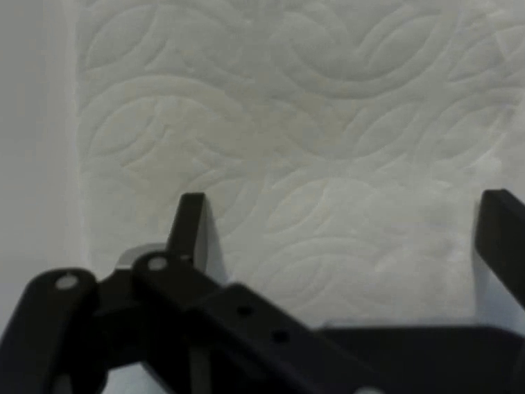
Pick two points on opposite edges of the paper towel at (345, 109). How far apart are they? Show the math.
Physical size ≈ 13.9 cm
Endpoints: (78, 109), (519, 109)
Size in the image = 519 - 78 = 441 px
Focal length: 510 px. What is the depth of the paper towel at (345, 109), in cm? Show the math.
Depth = focal length × physical size / size in the image = 510 × 13.9 / 441 = 16.1 cm
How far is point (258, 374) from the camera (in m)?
0.080
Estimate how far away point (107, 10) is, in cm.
14.4
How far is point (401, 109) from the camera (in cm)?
15.9
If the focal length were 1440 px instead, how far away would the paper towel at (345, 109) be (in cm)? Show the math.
Depth = focal length × physical size / size in the image = 1440 × 13.9 / 441 = 45.4 cm
